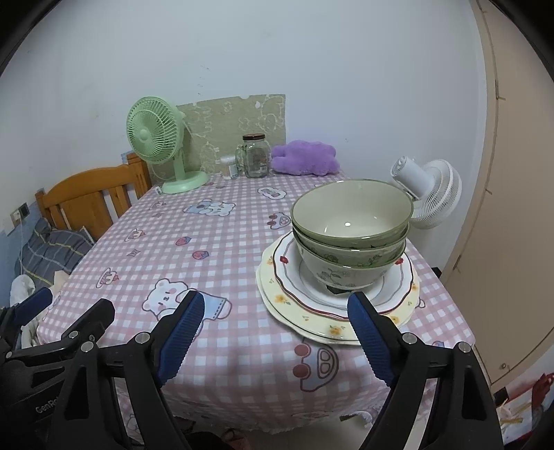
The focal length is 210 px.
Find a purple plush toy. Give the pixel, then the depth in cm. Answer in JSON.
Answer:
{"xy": [305, 158], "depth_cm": 65.4}

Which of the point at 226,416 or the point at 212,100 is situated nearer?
the point at 226,416

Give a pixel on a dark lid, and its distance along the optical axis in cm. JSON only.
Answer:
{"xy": [254, 137], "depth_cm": 60.4}

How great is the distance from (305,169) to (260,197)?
0.726 feet

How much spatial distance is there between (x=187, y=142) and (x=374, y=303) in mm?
780

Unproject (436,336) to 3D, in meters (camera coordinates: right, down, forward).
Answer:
(0.204, 0.126, 0.190)

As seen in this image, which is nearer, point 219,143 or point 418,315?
point 418,315

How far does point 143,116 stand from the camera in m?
0.44

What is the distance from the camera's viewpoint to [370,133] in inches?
27.41

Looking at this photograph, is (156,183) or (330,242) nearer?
(330,242)

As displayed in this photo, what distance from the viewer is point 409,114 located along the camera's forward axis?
63.8 cm

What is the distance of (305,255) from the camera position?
0.21 meters

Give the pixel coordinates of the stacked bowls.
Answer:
(350,235)

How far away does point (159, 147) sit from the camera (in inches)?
19.64

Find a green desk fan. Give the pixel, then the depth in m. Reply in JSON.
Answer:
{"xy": [156, 149], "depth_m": 0.503}

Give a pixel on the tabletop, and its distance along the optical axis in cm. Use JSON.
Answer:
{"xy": [225, 263], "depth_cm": 33.2}

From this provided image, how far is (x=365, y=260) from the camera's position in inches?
6.67

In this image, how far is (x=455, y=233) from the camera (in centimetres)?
97.1

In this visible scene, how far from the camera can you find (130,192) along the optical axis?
76.7 centimetres

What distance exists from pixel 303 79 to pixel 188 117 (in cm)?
43.0

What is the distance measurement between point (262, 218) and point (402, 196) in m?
0.31

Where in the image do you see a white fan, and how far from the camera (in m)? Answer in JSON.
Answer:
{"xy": [429, 194], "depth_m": 0.592}

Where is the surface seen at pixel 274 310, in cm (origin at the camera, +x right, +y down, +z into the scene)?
(0.0, 7.6, 21.3)
